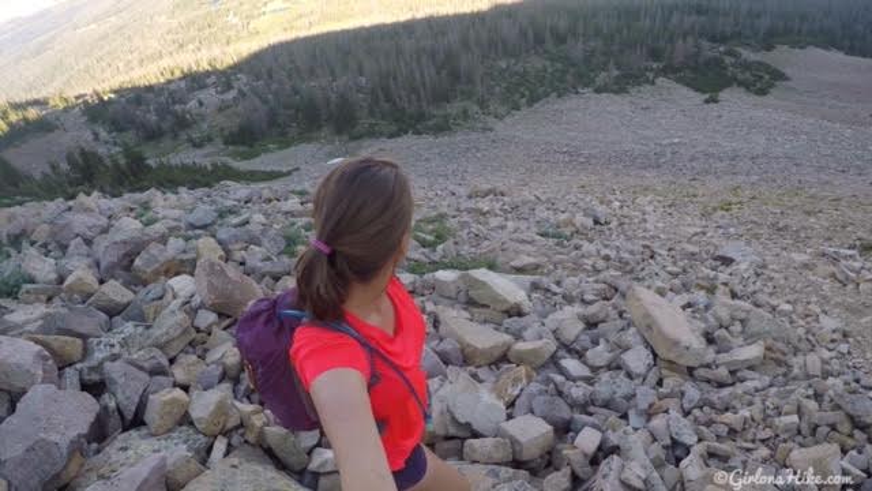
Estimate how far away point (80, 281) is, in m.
4.793
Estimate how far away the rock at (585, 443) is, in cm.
363.2
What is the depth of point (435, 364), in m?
4.270
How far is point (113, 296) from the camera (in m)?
4.504
